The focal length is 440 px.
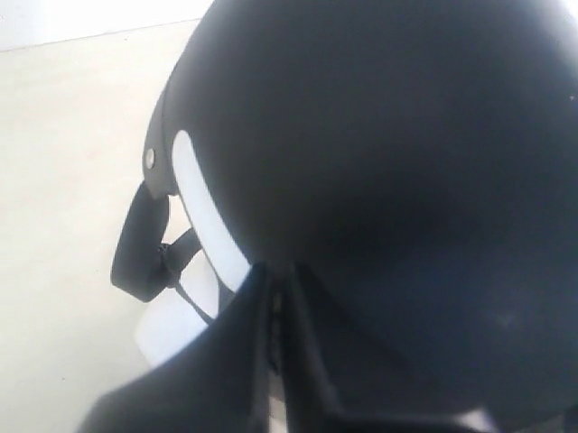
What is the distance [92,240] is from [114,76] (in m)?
0.25

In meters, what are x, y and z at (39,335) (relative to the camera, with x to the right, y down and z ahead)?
(-0.222, 0.124, 0.402)

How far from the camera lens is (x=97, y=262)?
17.95 inches

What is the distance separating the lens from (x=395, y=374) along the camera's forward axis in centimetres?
6.7

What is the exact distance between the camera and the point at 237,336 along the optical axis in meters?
0.08

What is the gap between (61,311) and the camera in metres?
0.42

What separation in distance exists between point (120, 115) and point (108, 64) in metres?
0.09

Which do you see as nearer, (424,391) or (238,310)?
(424,391)

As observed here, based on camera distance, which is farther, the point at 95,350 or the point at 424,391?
the point at 95,350

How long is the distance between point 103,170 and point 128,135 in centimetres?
6.2

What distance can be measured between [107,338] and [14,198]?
0.586ft

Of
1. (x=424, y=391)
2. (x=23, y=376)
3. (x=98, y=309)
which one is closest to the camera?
(x=424, y=391)

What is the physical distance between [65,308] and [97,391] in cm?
8.4

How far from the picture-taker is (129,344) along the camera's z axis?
424 millimetres

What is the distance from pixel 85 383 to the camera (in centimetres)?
39.4

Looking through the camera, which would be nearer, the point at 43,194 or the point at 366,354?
the point at 366,354

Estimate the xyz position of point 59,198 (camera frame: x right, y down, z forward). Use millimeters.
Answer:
(-244, 3, 480)

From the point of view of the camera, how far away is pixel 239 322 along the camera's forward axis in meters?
0.08

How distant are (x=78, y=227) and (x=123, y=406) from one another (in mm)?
461

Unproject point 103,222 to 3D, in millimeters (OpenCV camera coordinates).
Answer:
(-198, 28, 482)

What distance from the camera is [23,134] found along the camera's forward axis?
0.51 metres

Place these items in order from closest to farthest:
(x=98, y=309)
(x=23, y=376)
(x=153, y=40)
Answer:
(x=23, y=376), (x=98, y=309), (x=153, y=40)

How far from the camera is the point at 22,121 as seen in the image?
1.696ft
